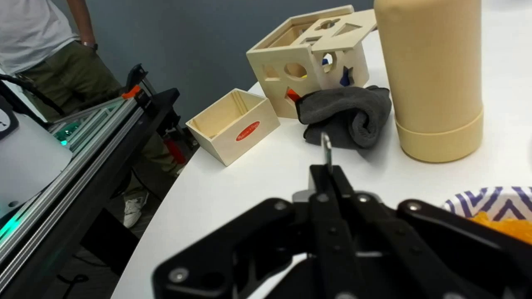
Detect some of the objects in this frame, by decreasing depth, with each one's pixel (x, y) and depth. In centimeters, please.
1. small wooden box: [227, 129]; 52.9 cm
2. wooden shape sorter cube: [306, 53]; 45.3 cm
3. gray cloth: [352, 117]; 41.7 cm
4. beige bottle: [431, 49]; 28.1 cm
5. blue patterned paper plate: [499, 203]; 27.3 cm

